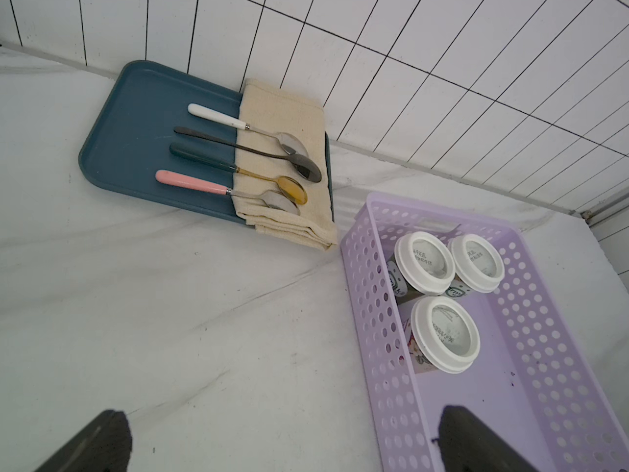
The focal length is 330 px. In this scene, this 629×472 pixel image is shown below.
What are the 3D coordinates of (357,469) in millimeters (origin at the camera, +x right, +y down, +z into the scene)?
(37, 204, 317)

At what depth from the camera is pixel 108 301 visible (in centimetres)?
28.2

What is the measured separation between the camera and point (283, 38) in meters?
0.45

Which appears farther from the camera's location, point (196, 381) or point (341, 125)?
point (341, 125)

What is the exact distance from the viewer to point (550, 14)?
0.47 metres

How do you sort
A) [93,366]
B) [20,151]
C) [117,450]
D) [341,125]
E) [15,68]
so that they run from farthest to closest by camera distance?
[341,125]
[15,68]
[20,151]
[93,366]
[117,450]

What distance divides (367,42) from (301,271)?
305 millimetres

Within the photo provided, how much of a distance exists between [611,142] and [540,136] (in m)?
0.14

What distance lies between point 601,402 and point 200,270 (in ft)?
1.46

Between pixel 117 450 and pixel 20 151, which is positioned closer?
pixel 117 450

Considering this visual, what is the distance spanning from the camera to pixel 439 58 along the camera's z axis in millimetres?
497

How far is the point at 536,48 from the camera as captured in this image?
51.1 cm

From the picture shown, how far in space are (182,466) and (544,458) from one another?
16.11 inches

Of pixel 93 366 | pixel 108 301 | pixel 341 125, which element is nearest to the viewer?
pixel 93 366

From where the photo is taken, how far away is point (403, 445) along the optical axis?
0.30 metres

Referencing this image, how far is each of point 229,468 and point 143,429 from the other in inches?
3.00

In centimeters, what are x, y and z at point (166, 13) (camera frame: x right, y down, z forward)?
(-19.2, -26.8, 40.1)

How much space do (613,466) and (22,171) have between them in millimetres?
666

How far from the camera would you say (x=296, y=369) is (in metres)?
0.34

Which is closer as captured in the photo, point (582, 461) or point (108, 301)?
point (108, 301)

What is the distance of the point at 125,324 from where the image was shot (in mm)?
279

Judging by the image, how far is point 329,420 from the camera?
327 mm

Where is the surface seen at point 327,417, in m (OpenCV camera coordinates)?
(0.010, 0.166, 0.328)
